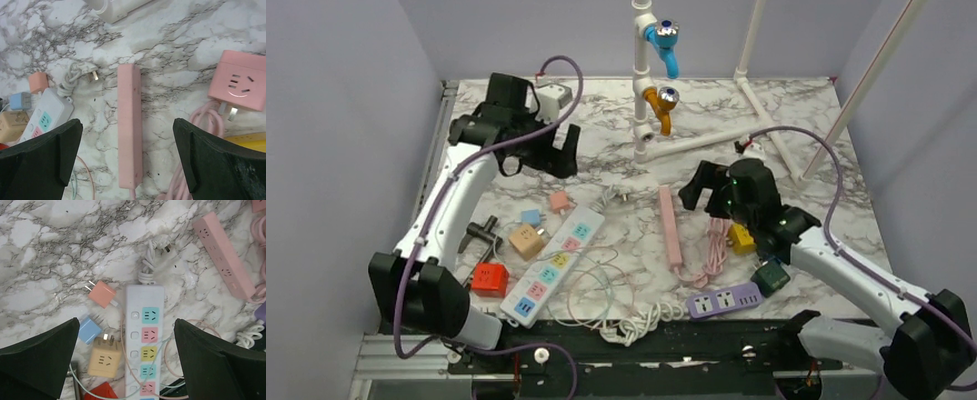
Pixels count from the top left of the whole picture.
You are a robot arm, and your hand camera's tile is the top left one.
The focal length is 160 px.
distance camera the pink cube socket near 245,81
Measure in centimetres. 18.1cm.
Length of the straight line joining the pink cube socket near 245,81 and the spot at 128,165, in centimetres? 19.4cm.
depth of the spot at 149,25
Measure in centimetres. 29.8cm.
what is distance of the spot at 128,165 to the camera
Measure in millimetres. 251mm.
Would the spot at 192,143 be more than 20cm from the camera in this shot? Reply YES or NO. NO.
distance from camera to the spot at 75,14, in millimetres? 377mm.
